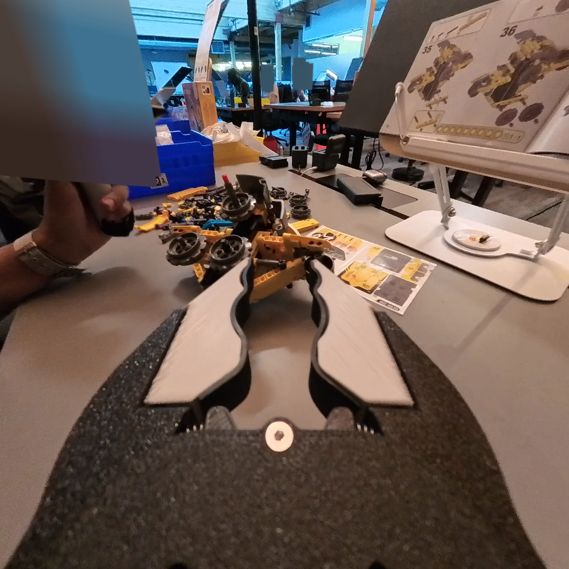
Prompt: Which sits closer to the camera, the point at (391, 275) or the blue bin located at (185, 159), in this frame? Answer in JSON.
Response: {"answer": "point at (391, 275)"}

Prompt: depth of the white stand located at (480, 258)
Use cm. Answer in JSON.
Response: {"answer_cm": 34.0}

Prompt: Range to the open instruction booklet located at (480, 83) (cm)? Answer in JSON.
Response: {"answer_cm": 25.5}

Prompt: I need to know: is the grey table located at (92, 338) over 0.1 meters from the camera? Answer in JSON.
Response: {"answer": true}

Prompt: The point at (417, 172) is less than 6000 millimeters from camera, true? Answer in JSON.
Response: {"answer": true}

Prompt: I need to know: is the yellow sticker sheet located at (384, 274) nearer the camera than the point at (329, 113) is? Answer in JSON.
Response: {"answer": true}

